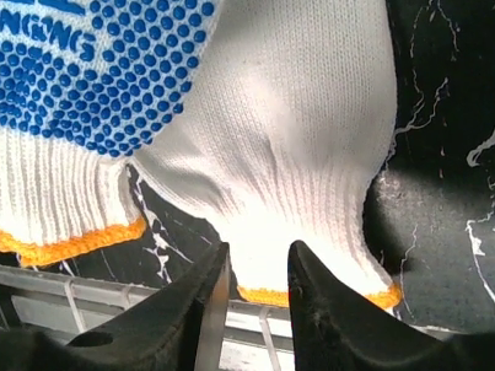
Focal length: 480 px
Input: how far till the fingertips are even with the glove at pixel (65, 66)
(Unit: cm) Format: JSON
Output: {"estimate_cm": 2.8}
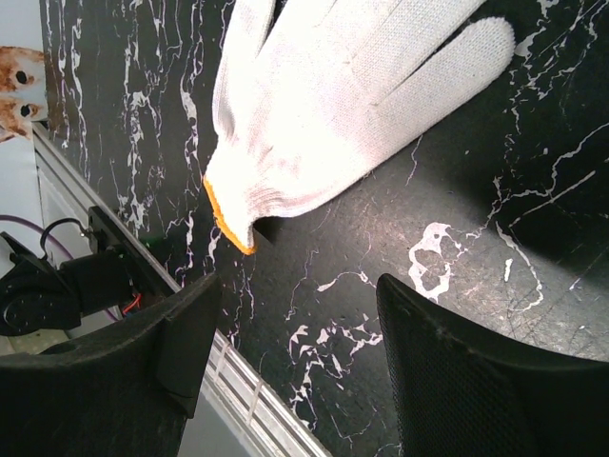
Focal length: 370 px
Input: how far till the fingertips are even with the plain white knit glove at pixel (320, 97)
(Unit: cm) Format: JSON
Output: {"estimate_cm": 10.4}
